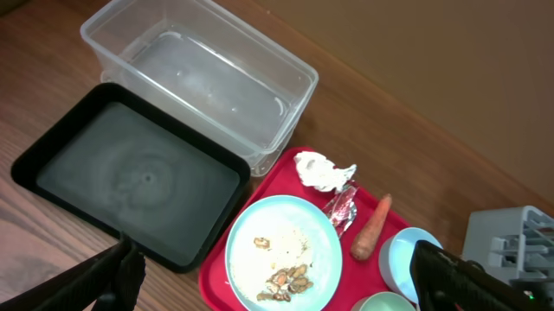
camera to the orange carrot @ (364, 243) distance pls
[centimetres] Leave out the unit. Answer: 45.4
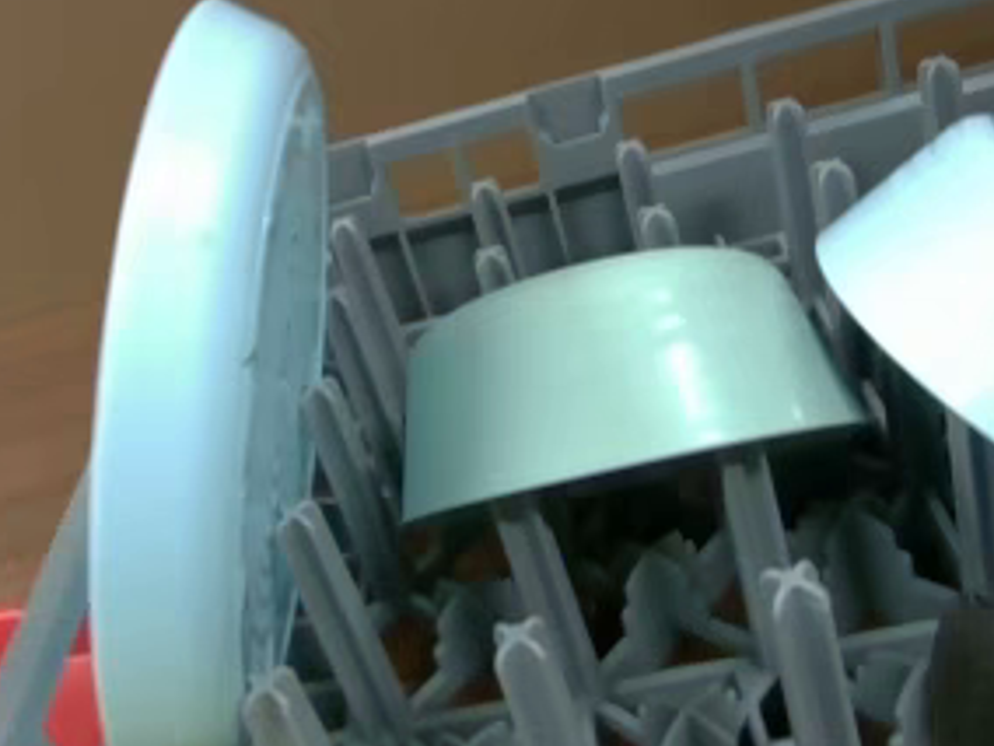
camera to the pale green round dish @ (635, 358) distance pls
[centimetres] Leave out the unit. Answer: 25.5
